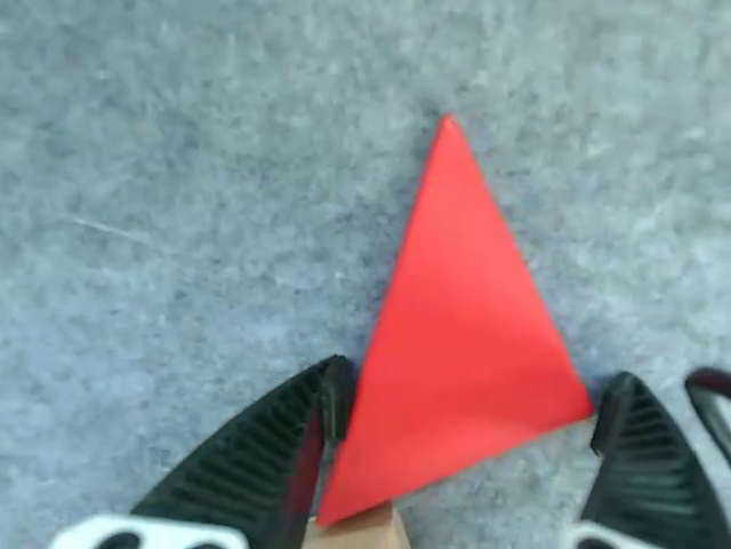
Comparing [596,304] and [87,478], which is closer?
[596,304]

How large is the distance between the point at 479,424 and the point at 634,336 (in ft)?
0.124

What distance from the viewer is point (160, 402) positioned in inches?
4.89

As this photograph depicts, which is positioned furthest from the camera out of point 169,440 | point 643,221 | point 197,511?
point 169,440

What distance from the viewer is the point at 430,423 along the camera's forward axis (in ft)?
0.359

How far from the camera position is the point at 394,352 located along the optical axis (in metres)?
0.107

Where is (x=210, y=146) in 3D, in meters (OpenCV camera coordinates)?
(-0.036, -0.027, 0.109)

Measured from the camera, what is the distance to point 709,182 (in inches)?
3.98

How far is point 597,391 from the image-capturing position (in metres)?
0.112

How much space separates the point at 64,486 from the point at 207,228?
0.081 metres

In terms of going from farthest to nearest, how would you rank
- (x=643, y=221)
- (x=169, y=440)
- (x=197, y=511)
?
1. (x=169, y=440)
2. (x=643, y=221)
3. (x=197, y=511)

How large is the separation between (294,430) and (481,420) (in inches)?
1.54

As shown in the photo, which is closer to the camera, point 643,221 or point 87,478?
point 643,221

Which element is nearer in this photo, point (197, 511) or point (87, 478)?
point (197, 511)

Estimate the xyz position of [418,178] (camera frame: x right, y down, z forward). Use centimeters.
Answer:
(0.8, -2.0, 10.7)

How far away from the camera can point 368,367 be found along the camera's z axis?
0.357 feet

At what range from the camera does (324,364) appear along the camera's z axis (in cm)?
11.4

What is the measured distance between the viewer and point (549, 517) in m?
0.122

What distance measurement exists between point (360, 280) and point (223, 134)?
4.2 centimetres

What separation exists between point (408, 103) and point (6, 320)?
0.350 feet

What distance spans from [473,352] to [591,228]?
0.035 metres

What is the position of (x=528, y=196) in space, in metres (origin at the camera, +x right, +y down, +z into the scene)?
(0.030, -0.016, 0.105)

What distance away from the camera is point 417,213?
10.3 centimetres
